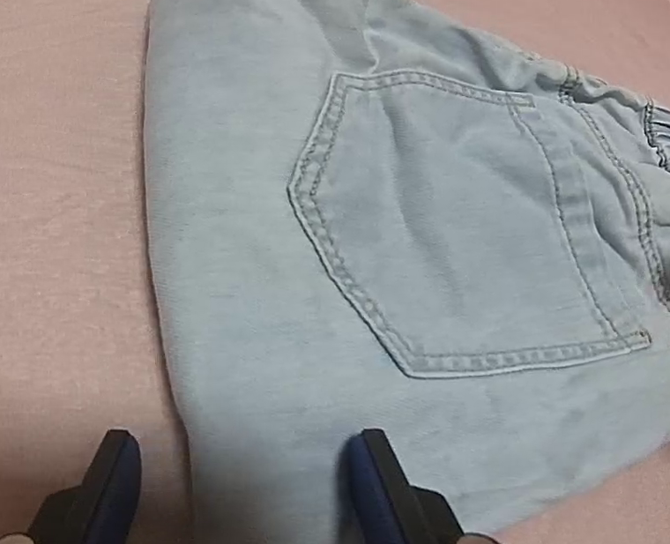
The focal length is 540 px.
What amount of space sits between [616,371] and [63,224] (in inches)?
7.13

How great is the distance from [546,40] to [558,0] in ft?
0.413

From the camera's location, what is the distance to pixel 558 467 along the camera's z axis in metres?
0.140

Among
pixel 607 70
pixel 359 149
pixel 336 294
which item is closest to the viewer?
pixel 336 294

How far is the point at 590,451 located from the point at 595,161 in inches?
4.66

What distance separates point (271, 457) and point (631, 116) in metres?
0.234

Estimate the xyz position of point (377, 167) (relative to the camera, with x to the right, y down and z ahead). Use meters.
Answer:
(0.014, -0.032, 0.167)

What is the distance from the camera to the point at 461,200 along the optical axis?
6.90 inches

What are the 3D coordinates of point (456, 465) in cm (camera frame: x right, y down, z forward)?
(3.2, 4.8, 12.9)

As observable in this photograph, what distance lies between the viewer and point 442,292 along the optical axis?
0.516 ft

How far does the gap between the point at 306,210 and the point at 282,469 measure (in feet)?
0.230

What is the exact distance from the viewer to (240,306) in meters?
0.132

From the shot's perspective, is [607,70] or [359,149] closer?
[359,149]

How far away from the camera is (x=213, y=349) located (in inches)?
4.90

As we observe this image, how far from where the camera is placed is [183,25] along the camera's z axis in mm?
168

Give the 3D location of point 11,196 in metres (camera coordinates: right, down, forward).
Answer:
(-0.097, -0.025, 0.144)

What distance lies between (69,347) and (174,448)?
3.8cm

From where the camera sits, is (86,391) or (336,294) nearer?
(86,391)

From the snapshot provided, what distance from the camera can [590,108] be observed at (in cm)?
22.8

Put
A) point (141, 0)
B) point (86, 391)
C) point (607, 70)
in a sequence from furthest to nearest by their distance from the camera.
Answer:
point (607, 70) > point (141, 0) > point (86, 391)

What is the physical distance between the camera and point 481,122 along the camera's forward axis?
195 mm

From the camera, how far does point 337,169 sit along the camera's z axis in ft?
0.521

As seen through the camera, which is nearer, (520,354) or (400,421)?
(400,421)
